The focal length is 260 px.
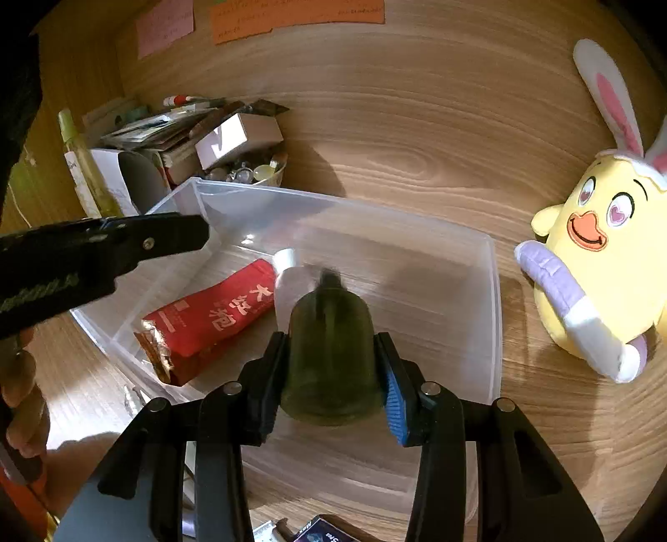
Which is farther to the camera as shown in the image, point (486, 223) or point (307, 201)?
point (486, 223)

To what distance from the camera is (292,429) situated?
14.1cm

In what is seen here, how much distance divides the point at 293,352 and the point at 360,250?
113 mm

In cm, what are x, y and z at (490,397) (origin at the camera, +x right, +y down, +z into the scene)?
(6.5, 4.9, 8.1)

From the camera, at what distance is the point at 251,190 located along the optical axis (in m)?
0.189

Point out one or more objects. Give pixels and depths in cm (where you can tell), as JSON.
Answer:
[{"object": "red packet", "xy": [213, 317], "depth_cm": 17.7}, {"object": "yellow bunny-eared plush", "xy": [600, 267]}, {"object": "dark green bottle", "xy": [329, 355], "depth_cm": 9.4}, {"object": "white cap", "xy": [284, 260], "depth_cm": 20.1}, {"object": "clear plastic bin", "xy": [494, 292]}]

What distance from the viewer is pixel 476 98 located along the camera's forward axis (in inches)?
6.45

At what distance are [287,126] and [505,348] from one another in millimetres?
315

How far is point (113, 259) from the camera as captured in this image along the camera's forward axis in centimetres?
6.1

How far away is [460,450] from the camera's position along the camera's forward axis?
0.160 feet

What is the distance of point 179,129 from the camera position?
8.23 inches

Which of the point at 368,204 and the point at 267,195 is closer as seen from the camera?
the point at 368,204

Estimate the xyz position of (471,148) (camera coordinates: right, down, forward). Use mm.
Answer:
(140, -126, 202)

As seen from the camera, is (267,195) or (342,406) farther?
(267,195)

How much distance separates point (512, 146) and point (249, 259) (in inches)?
11.09

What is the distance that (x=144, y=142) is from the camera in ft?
0.607

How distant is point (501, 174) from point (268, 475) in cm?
32.0

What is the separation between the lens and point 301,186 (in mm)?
314
